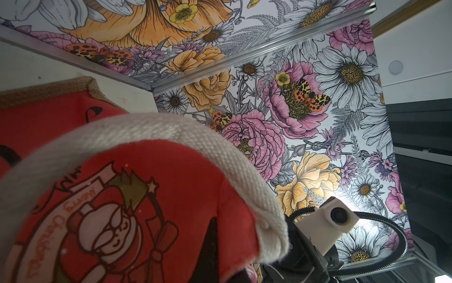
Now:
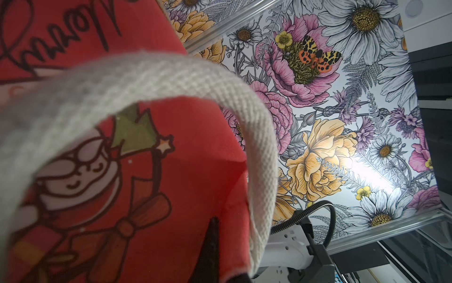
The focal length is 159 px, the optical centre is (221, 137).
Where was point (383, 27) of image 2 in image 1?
[366, 82]
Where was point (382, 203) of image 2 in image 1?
[361, 240]
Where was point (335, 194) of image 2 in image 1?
hidden
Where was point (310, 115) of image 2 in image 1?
[300, 147]
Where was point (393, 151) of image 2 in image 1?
[372, 191]
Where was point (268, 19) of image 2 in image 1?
[271, 60]
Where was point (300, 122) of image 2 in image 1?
[291, 151]
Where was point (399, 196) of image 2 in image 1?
[377, 235]
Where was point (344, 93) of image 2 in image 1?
[331, 132]
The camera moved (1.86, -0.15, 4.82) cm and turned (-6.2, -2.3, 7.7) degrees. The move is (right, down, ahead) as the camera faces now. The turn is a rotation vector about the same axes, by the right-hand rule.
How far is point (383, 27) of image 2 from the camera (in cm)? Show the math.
Same point in image 1: (366, 82)
Lens distortion: small, but non-square pixels can throw off triangulation
Estimated depth ≈ 57.6 cm
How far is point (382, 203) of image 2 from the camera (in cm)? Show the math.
Same point in image 1: (361, 240)
Lens distortion: small, but non-square pixels can throw off triangulation
Estimated depth ≈ 71.9 cm
